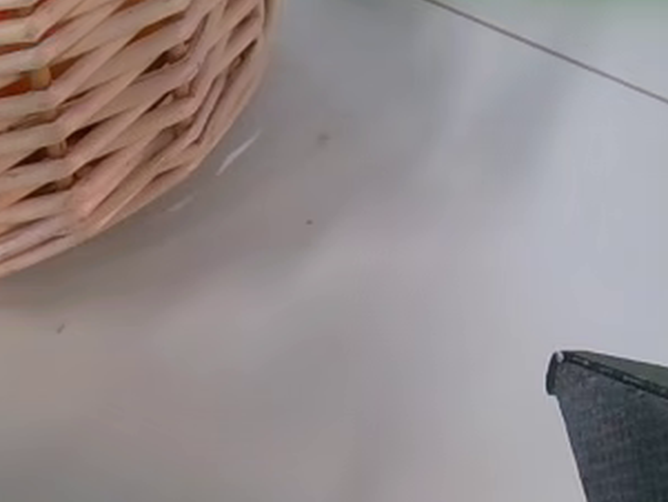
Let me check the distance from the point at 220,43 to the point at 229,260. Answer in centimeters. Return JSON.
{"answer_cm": 5.1}

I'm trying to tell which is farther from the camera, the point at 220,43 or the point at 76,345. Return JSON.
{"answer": "point at 220,43"}

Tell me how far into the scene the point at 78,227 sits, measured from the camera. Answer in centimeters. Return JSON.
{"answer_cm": 19.1}

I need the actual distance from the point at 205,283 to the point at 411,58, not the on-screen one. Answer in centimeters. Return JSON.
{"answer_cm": 12.0}

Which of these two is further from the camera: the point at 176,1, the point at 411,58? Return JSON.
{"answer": "point at 411,58"}

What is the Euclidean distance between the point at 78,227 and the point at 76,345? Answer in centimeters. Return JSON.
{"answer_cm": 2.7}

